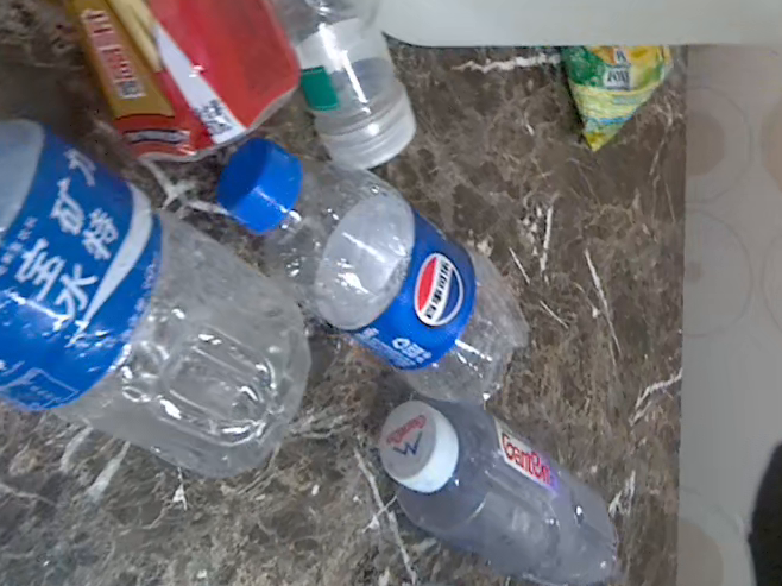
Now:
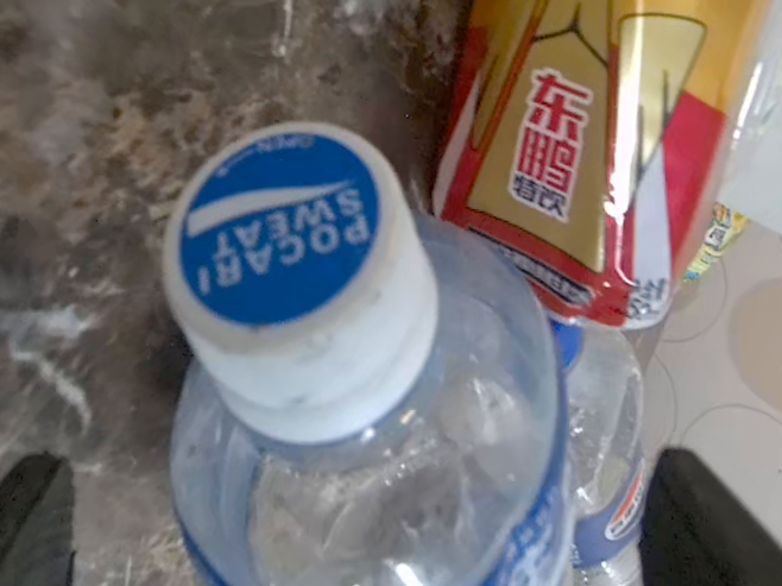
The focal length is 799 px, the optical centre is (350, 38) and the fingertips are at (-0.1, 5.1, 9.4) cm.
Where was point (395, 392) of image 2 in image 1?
out of view
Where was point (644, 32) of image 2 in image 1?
out of view
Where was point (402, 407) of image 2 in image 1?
out of view
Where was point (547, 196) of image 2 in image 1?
[131, 85]
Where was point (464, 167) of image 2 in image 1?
[106, 95]
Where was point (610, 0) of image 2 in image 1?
out of view
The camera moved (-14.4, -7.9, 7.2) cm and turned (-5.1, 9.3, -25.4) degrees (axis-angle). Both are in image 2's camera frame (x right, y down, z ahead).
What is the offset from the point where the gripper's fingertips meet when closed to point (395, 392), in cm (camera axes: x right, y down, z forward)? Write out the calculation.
In image 1: out of view, so can't triangulate
Estimated depth ≈ 9.6 cm
Right of the camera ≈ 0.5 cm
Down from the camera ≈ 4.0 cm
From the fingertips = (right, down, depth) - fingertips = (0.5, 4.0, 9.6) - (-0.1, 5.1, 9.4) = (0.6, -1.1, 0.2) cm
Is that point where the fingertips would close? maybe
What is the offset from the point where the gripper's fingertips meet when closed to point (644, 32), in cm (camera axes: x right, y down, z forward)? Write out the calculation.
In image 1: out of view, so can't triangulate
Estimated depth ≈ 14.9 cm
Right of the camera = (x - centre x) * depth / focal length = (644 - 350) * 14.9 / 799 = 5.5 cm
Down from the camera = (y - centre y) * depth / focal length = (32 - 38) * 14.9 / 799 = -0.1 cm
From the fingertips = (right, down, depth) - fingertips = (5.5, -0.1, 14.9) - (-0.1, 5.1, 9.4) = (5.6, -5.2, 5.5) cm
Is that point where the fingertips would close? no
